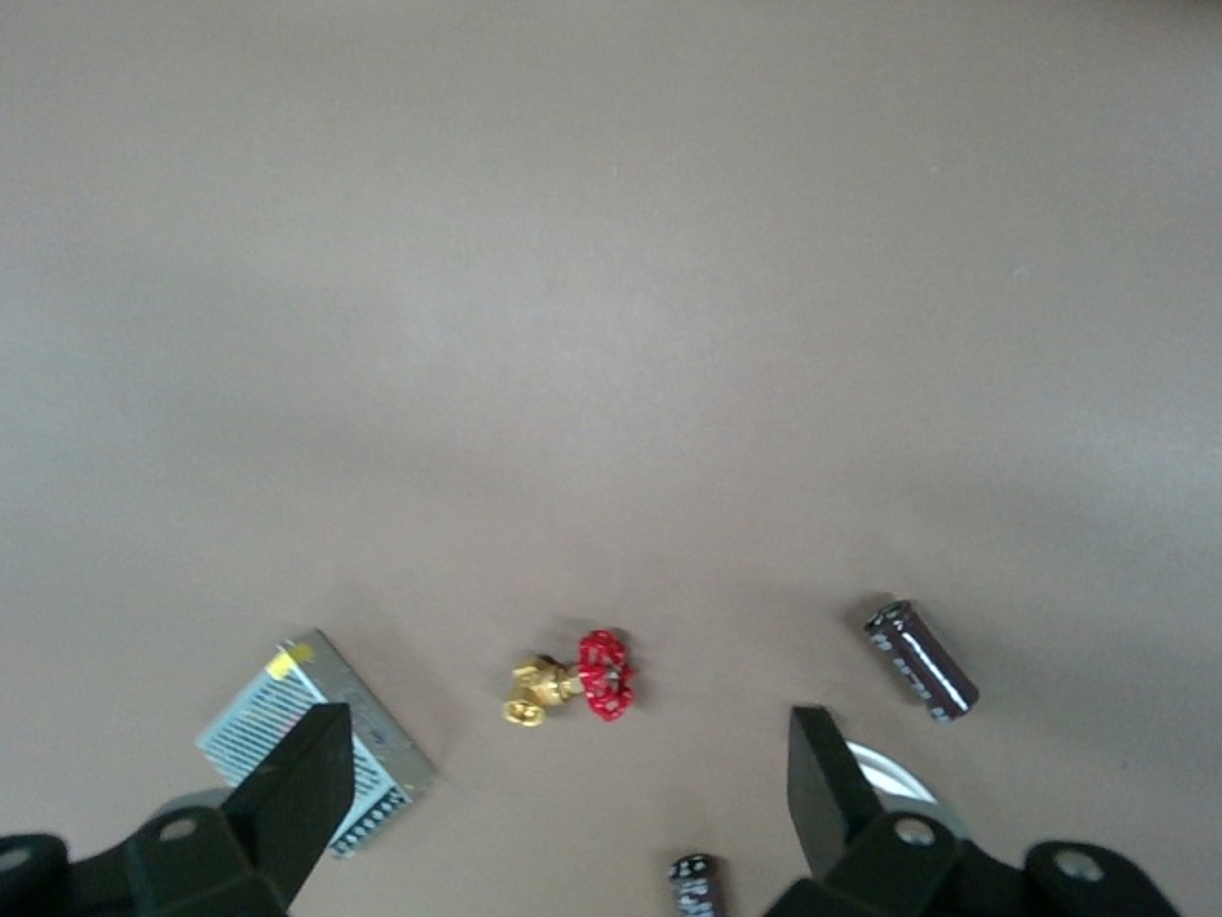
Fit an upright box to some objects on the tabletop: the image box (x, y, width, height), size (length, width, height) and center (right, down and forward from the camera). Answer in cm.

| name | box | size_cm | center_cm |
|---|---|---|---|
| brass valve | [504, 655, 80, 71] | [4.6, 3.4, 3.9] | [-3.8, 14.0, 44.5] |

